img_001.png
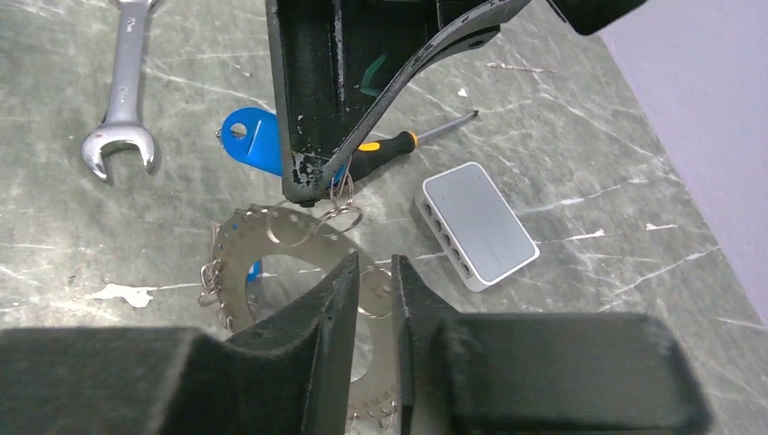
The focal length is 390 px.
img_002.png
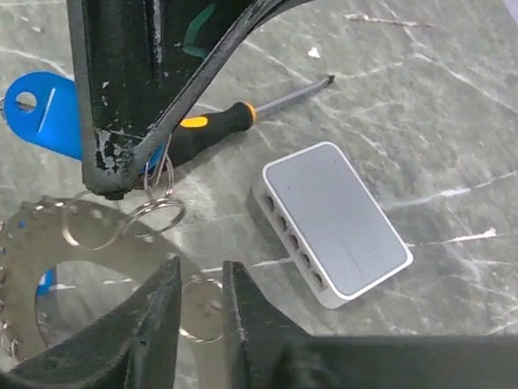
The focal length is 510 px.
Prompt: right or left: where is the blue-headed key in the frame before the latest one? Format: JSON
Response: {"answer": "left"}

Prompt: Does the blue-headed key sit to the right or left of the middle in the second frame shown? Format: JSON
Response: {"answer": "left"}

